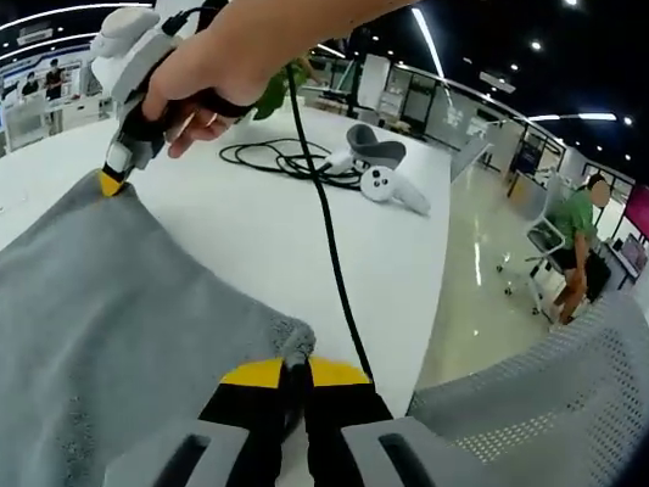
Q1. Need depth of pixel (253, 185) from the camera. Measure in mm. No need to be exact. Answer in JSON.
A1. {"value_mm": 388}

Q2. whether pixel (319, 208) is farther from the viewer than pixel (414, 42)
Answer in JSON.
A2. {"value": false}

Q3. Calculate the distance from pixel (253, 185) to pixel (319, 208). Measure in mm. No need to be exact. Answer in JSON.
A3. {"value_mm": 112}

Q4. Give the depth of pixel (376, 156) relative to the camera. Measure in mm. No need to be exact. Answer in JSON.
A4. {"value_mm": 573}

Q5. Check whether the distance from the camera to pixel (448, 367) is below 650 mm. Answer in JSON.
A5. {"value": false}

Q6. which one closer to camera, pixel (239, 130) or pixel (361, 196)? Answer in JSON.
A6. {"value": "pixel (361, 196)"}

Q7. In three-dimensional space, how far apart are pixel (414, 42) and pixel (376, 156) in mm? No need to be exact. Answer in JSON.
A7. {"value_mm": 6044}

